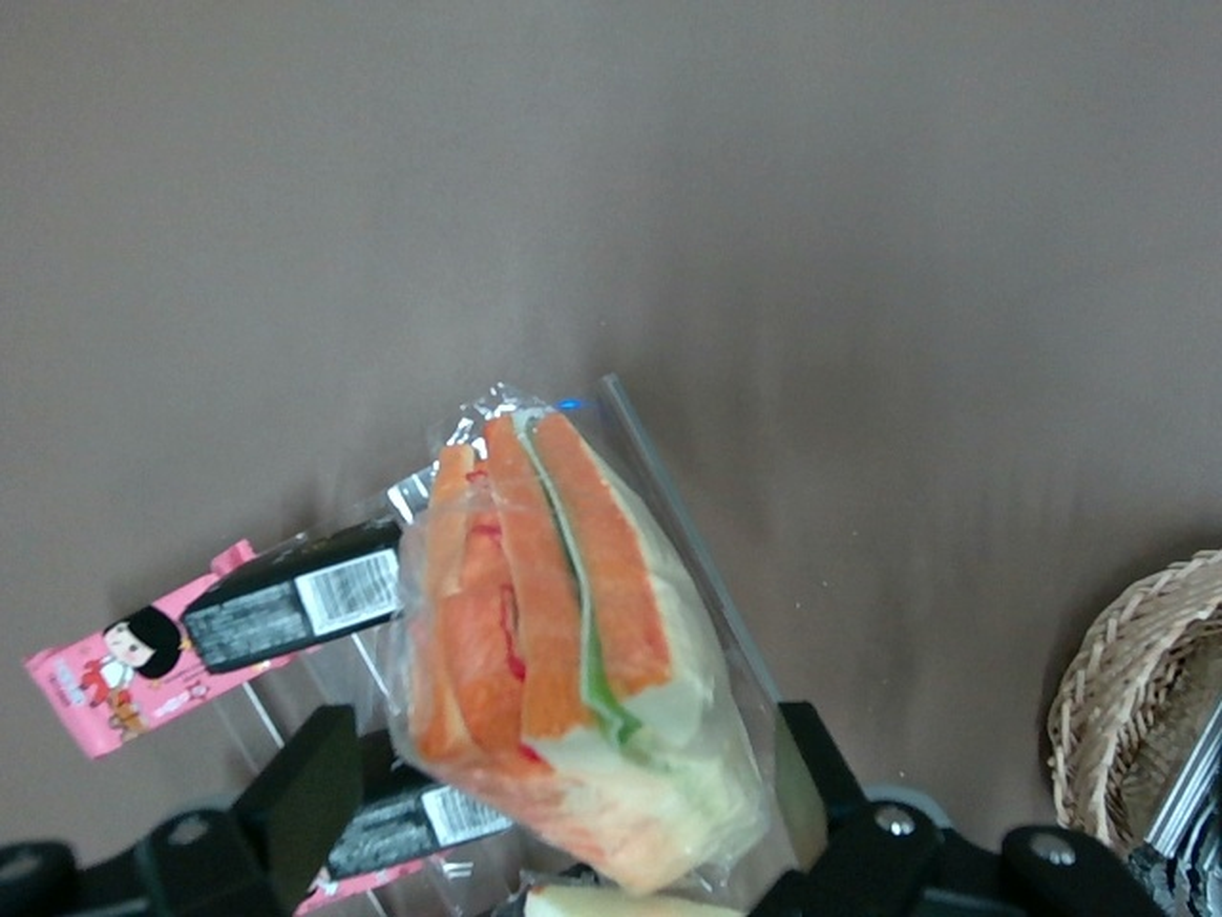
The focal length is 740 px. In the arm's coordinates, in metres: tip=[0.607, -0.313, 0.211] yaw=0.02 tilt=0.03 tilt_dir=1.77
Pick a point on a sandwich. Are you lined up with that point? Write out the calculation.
Sandwich: at (564, 667)
Where the gripper would land: (573, 712)
Gap right in the image ≈ 0.001 m
Gap up in the image ≈ 0.020 m
Image right, in the arm's axes = (cos(yaw), sin(yaw)) = (cos(0.02), sin(0.02)) = (1.000, 0.020)
Image up, in the arm's axes = (-sin(yaw), cos(yaw)) = (-0.020, 1.000)
Move = gap right × image right + gap up × image up = 0.001 × (1.000, 0.020) + 0.020 × (-0.020, 1.000) = (0.001, 0.020) m
Target = tip + move = (0.607, -0.313) + (0.001, 0.020) = (0.608, -0.293) m
Length of the move = √(0.001² + 0.020²) = 0.02002 m
Lined up (within 0.02 m)? 0.02002 ≥ 0.02, so no
